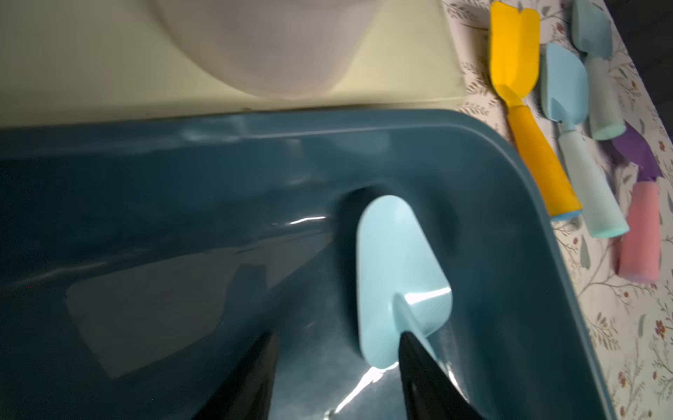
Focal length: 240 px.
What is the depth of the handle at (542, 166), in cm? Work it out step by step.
Physical size ≈ 10.5 cm
Edge pixels: (512, 107), (569, 218)
Size in the image = sqrt((569 - 512)^2 + (218 - 107)^2) = 125 px
Distance from the camera = focal length * physical size / size in the image = 240 * 10.5 / 125 = 20.2 cm
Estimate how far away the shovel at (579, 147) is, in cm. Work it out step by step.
Physical size ≈ 19.8 cm
Edge pixels: (551, 43), (604, 237)
Size in the image = sqrt((604 - 551)^2 + (237 - 43)^2) = 201 px
Distance from the camera = focal length * physical size / size in the image = 240 * 19.8 / 201 = 23.6 cm
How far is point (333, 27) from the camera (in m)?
0.082
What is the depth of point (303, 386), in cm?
12.4
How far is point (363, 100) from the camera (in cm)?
12.8
